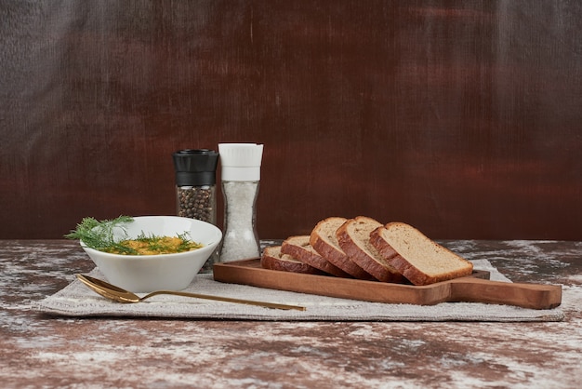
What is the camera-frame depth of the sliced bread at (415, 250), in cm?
156.9
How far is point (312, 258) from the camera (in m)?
1.58
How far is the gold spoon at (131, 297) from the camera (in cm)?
150.0
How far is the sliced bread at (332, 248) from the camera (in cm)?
156.3
